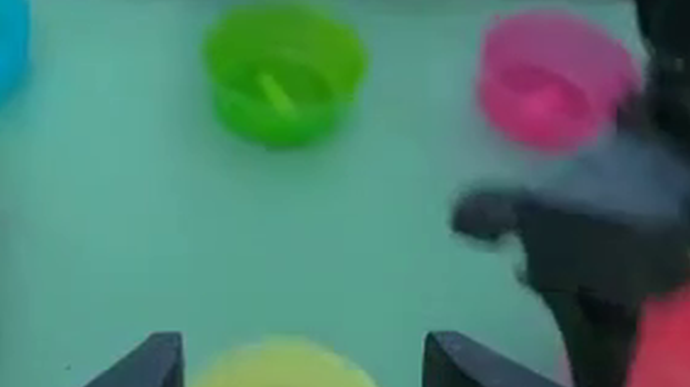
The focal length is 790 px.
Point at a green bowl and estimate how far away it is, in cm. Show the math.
Location: (284, 52)
Opposite edges: (208, 73), (362, 73)
Size in pixels = 362 - 208 = 154 px
Actual size ≈ 11.5 cm
Distance = focal length × actual size / size in pixels = 790 × 11.5 / 154 = 59.0 cm
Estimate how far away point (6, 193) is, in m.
0.531
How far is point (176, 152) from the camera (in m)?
0.567
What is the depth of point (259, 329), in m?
0.486
